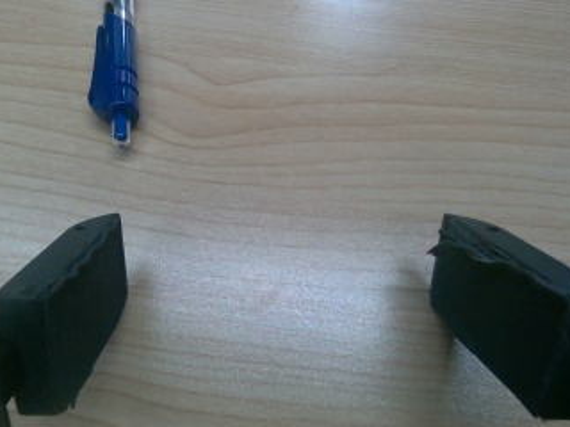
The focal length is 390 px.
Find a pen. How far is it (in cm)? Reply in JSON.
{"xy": [116, 66], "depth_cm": 13.0}
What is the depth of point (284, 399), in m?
0.09
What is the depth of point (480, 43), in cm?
14.9
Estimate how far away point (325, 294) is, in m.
0.10
